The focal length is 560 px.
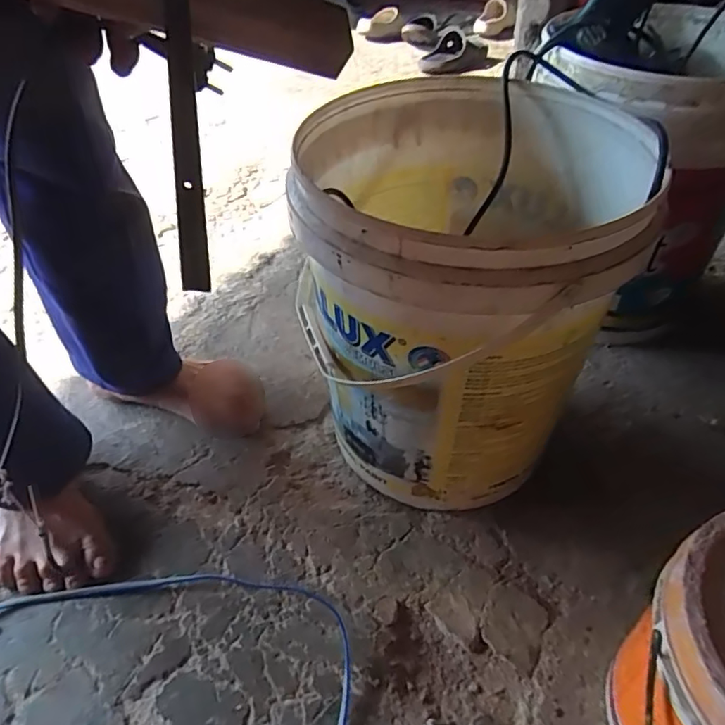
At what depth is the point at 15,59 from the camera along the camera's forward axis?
0.43m

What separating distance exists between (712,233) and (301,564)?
0.64 metres

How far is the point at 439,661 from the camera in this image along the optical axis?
528 mm

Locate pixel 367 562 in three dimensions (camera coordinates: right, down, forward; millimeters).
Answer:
(5, 209, 581)

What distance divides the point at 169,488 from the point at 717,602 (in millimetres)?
548

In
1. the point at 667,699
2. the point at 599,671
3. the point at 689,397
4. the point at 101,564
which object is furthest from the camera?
the point at 689,397

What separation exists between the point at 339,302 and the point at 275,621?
323mm

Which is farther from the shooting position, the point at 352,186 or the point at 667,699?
the point at 352,186

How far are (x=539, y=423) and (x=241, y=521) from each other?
0.34m

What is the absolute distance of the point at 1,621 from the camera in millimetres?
549

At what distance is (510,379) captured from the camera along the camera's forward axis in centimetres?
46.3

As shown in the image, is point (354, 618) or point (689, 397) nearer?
point (354, 618)

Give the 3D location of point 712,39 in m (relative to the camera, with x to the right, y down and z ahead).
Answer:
(0.459, -0.424, 0.728)

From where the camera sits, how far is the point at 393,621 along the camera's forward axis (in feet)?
1.78

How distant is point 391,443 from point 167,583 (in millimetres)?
275

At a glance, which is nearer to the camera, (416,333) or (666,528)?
(416,333)

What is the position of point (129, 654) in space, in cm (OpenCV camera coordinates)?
(-22.1, 27.8, 52.8)

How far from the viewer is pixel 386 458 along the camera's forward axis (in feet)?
1.91

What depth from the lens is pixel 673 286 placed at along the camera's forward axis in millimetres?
739

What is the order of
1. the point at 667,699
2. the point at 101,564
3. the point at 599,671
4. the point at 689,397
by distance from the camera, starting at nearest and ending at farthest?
the point at 667,699 → the point at 599,671 → the point at 101,564 → the point at 689,397

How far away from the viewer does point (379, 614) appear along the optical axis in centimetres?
54.6

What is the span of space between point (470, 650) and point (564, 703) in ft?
0.29

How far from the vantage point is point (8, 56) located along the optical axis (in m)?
0.43
